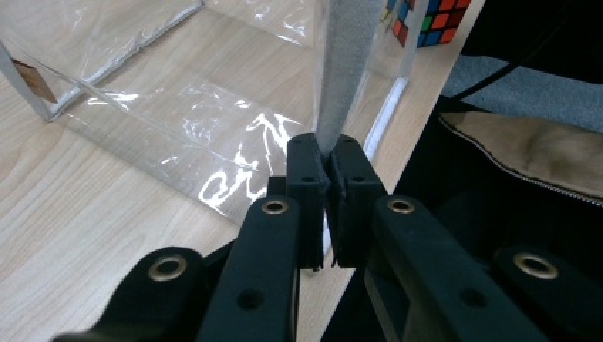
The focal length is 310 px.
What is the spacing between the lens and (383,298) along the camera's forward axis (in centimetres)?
7.4

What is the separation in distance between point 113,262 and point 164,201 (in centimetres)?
4.9

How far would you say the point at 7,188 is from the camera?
0.700ft

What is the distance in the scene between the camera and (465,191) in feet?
0.906

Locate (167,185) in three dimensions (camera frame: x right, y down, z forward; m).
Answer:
(-0.098, 0.011, 0.224)

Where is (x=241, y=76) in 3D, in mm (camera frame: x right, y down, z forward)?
(-58, -90, 292)

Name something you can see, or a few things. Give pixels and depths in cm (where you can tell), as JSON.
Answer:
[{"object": "grey trim strip", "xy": [342, 79]}, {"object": "colourful puzzle cube", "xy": [427, 17], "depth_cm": 29.3}]

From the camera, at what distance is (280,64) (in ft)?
1.003

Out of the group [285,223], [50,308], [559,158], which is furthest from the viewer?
[559,158]

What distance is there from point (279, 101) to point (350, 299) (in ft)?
0.569

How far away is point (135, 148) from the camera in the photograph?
23.9cm

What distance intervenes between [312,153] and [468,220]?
0.737 feet

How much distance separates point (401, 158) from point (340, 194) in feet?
0.583

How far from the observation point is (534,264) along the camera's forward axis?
6.3 centimetres

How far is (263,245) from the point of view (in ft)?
0.214

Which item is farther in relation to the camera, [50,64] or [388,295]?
[50,64]

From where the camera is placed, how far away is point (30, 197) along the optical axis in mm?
211

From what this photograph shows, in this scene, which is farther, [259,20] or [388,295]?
[259,20]
